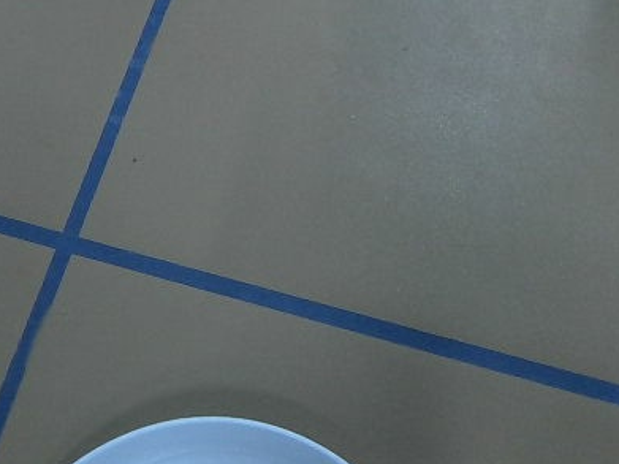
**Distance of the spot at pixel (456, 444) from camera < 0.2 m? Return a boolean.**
False

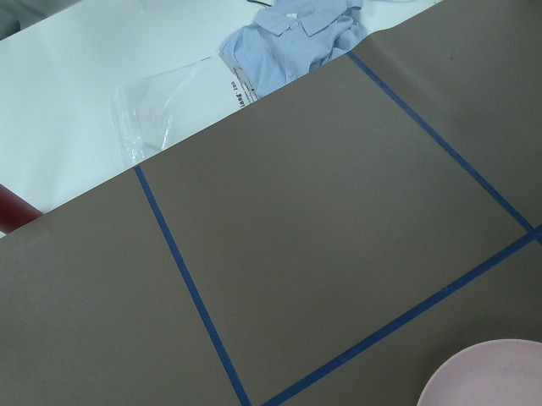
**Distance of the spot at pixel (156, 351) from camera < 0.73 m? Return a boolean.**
True

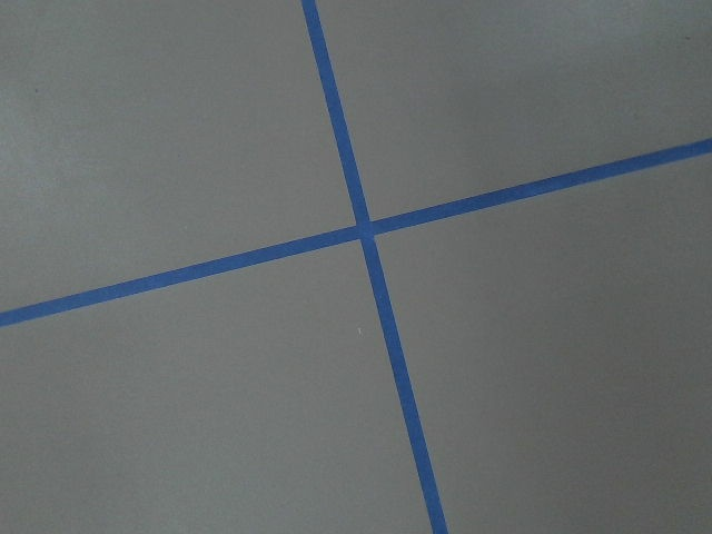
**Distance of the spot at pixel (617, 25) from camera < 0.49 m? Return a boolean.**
True

